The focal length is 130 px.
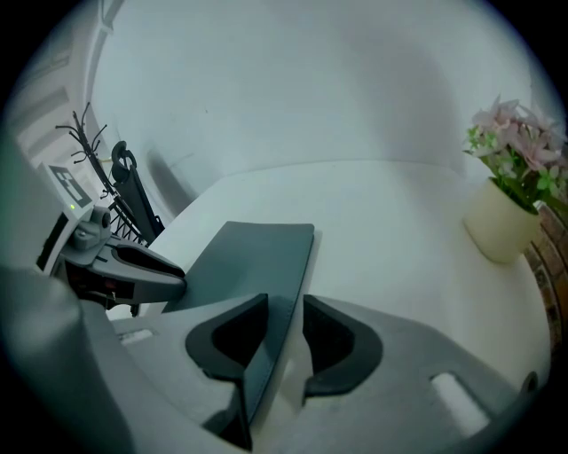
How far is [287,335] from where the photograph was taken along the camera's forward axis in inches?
3.91

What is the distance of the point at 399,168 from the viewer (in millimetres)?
258

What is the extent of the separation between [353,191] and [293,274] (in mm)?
188

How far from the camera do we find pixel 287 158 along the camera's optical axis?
0.401m

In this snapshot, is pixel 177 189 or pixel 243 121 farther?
pixel 177 189

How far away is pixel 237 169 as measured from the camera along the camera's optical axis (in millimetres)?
484

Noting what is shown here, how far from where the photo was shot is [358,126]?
0.276m

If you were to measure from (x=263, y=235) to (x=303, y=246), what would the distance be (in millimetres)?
52

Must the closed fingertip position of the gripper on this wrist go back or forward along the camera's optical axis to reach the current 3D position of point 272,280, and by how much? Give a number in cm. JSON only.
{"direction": "forward", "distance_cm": 2.1}

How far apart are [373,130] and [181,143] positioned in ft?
2.426

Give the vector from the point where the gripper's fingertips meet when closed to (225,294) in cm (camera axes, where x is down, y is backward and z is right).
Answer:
(2.1, -2.1, -5.6)

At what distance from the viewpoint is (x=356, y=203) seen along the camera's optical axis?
20.0 centimetres

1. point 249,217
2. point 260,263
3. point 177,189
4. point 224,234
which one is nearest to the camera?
point 260,263

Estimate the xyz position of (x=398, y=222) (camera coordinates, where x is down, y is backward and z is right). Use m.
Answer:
(-0.005, -0.152, 0.156)

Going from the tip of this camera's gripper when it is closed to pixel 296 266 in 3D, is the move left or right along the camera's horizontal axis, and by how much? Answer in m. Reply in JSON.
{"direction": "right", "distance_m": 0.019}

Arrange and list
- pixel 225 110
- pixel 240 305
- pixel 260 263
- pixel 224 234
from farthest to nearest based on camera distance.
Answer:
pixel 225 110 > pixel 224 234 > pixel 260 263 > pixel 240 305

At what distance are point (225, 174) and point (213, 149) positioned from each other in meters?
0.113

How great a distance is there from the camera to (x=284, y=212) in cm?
22.7

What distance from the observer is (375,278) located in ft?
0.366

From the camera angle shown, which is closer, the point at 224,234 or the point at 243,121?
the point at 224,234

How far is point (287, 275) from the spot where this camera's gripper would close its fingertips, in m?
0.024

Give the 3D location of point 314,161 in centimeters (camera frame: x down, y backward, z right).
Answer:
(-19.6, -38.1, 9.2)

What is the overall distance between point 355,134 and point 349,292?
380 mm

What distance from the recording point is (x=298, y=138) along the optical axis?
0.350 meters

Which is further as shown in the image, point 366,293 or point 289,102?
point 289,102

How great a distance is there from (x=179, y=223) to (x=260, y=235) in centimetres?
29.7

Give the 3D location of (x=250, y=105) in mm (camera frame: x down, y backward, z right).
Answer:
(-360, -312, -101)
